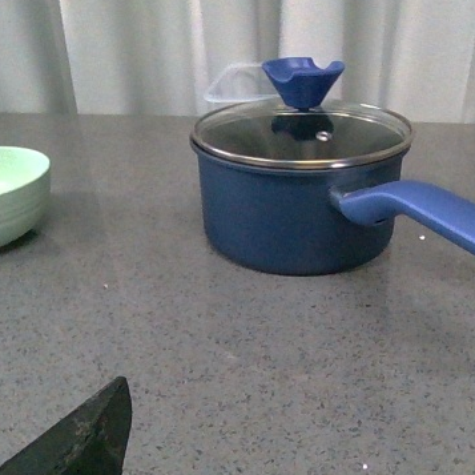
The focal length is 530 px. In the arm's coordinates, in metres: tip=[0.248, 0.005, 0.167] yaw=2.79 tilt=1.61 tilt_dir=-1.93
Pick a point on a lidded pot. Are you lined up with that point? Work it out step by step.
Lidded pot: at (302, 201)
Going straight down, the gripper lands: below the picture
Error right in the picture: about -0.004 m
Error up in the picture: about 0.263 m
Picture right, in the arm's axes = (cos(yaw), sin(yaw)) = (cos(2.79), sin(2.79)) = (-0.939, 0.344)
Picture up, in the arm's axes = (-sin(yaw), cos(yaw)) = (-0.344, -0.939)
Move = error right * picture right + error up * picture up = -0.004 * (-0.939, 0.344) + 0.263 * (-0.344, -0.939) = (-0.087, -0.248) m
Goal = tip + move = (0.248, 0.005) + (-0.087, -0.248) = (0.161, -0.243) m
Length of the move = sqrt((-0.087)^2 + (-0.248)^2) = 0.263 m
Lined up (within 0.02 m)? 0.263 >= 0.02, so no
